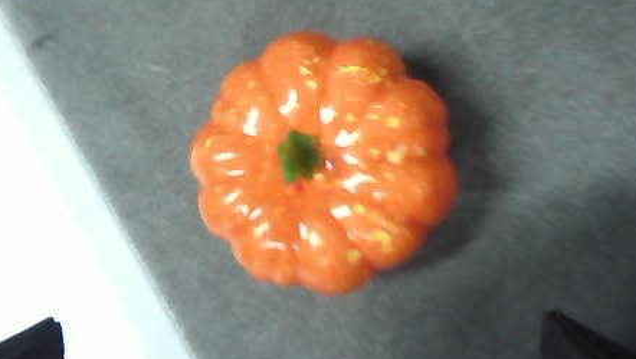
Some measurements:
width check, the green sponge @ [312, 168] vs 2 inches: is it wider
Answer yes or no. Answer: I don't see a green sponge.
Point to the pumpkin, then give the depth in inches. Answer: [321, 160], 7.4 inches
